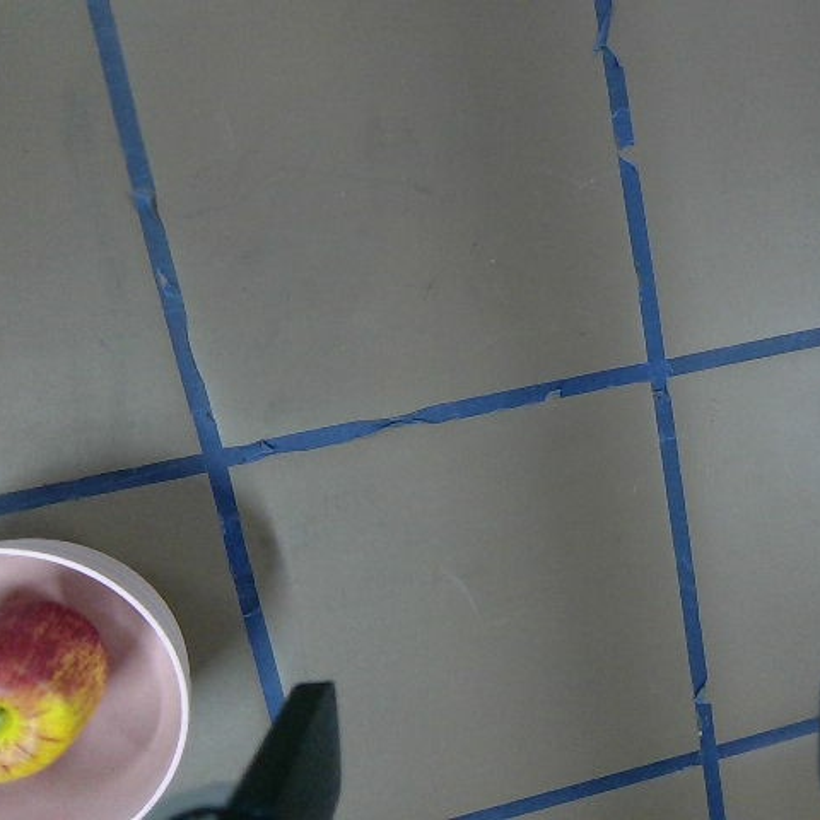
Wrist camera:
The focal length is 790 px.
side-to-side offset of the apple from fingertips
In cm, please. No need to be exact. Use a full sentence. The horizontal offset in the image from the tool tip to the apple is 22cm to the left.
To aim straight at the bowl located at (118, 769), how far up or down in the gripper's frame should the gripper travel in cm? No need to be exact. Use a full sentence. The up/down move of the end effector in its own frame that lines it up with the bowl is 15cm down.
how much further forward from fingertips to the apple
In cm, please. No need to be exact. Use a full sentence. Measured along the approach axis, the fingertips are short of the apple by 18cm.
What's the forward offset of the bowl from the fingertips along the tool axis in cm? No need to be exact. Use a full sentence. Depth-wise, along the approach, the bowl lies in front of the fingers by 23cm.
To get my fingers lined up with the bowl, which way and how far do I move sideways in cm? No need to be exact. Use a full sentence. The lateral offset of the bowl from the gripper fingertips is 21cm to the left.
